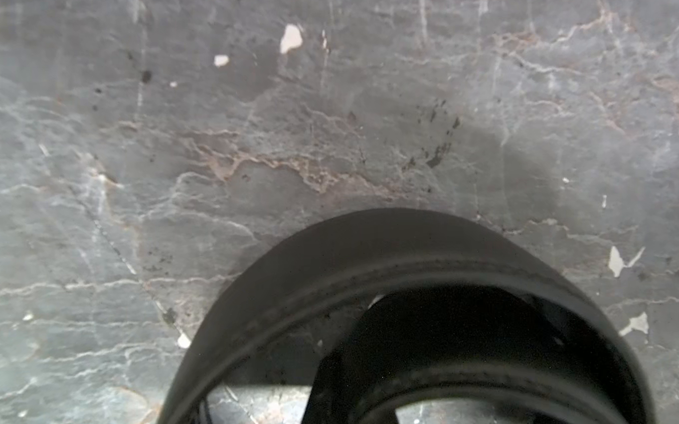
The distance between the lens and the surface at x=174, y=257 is 8.4 cm.
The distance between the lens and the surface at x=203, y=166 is 7.9 cm.
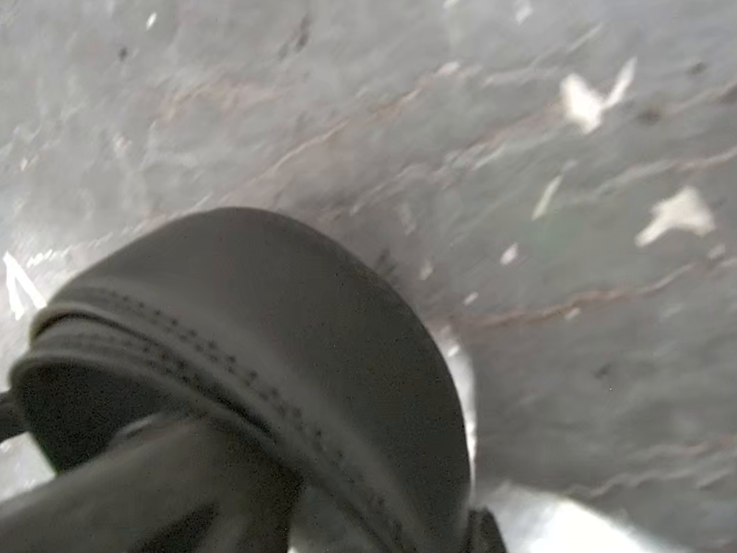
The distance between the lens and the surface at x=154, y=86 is 15.3 cm.
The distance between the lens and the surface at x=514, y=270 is 9.6 cm.
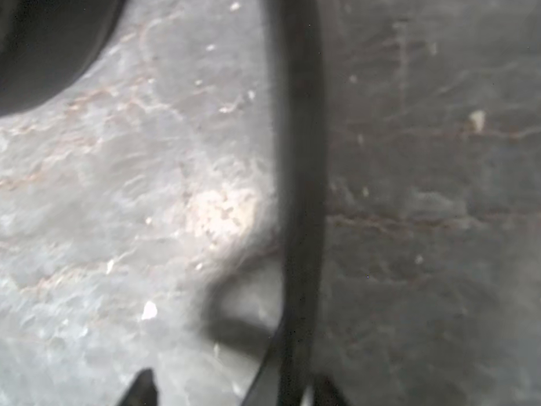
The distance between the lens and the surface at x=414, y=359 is 9.5 cm.
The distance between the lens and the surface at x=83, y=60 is 8.8 cm.
